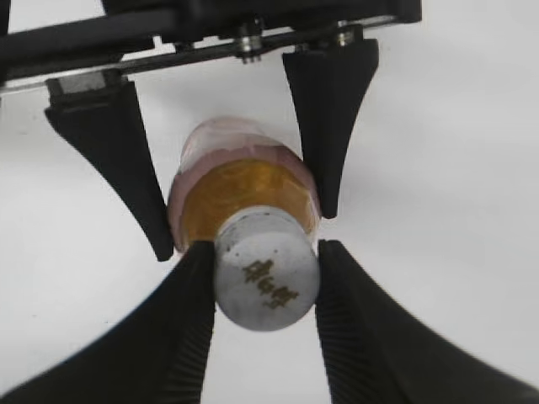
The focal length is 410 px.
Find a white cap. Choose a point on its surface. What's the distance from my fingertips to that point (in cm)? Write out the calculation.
Where the fingertips would meet: at (267, 273), depth ≈ 12.1 cm
White cap: at (266, 284), depth ≈ 11.1 cm
Ahead = object depth - fingertip depth = 11.1 - 12.1 = -1.0 cm
Right of the fingertips ≈ 0.0 cm
Down from the fingertips ≈ 0.1 cm
Total distance = sqrt(ahead^2 + right^2 + down^2) = sqrt((-1.0)^2 + 0.0^2 + 0.1^2) = 1.0 cm
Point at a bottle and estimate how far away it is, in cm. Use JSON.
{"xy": [244, 195], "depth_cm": 13.8}
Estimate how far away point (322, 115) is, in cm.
16.4
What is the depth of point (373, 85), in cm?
34.1
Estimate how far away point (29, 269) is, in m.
0.31
